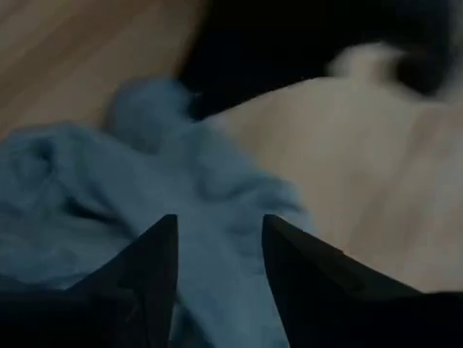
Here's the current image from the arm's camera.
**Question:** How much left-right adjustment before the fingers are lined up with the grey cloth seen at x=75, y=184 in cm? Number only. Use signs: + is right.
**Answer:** -7.8

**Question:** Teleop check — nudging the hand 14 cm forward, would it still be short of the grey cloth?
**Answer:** No.

